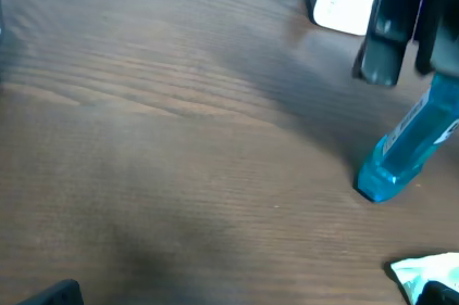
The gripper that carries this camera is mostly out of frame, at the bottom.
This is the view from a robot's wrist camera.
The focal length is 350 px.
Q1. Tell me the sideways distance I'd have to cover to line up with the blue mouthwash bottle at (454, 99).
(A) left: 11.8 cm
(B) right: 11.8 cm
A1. (B) right: 11.8 cm

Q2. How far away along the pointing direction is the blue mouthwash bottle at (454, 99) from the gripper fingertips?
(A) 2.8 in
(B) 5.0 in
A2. (B) 5.0 in

